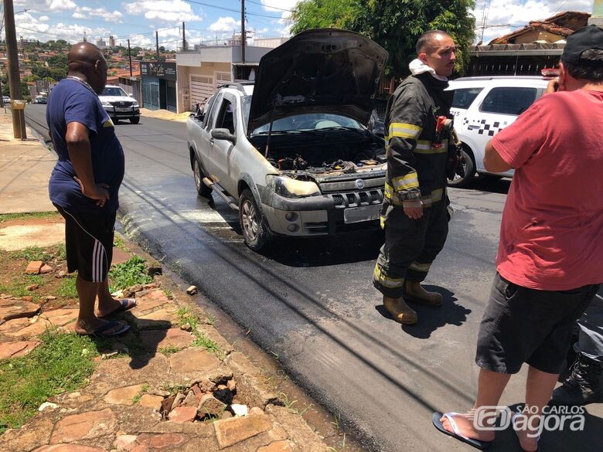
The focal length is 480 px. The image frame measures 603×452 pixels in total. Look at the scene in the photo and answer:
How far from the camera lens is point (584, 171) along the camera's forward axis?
1.97 meters

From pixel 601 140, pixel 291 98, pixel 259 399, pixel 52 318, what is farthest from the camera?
pixel 291 98

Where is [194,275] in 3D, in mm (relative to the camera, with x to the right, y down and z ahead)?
(-1076, 497, 4805)

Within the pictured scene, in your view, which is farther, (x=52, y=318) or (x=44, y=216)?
(x=44, y=216)

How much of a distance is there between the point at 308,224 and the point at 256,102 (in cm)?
162

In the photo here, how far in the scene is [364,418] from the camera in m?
2.71

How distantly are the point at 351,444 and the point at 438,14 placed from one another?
14750 millimetres

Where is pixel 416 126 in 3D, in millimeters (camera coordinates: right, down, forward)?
(772, -670, 3215)

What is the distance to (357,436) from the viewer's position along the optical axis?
258 cm

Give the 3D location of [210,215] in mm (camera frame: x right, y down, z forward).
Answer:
(-1301, -155, 6852)

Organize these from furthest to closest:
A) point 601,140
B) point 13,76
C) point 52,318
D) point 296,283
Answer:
point 13,76 → point 296,283 → point 52,318 → point 601,140

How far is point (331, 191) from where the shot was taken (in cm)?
475

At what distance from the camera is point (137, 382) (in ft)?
9.48

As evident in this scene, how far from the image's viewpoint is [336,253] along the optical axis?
5.29 meters

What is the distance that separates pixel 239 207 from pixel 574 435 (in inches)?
155

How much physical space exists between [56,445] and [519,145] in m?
2.55

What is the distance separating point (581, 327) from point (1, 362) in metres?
3.54

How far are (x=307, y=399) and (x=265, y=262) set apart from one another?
2.31 metres

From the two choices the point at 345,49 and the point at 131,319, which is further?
the point at 345,49

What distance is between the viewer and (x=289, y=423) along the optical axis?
8.52 ft

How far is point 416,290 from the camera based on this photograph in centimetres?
402

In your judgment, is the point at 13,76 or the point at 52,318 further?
the point at 13,76

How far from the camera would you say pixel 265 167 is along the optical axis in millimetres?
5004
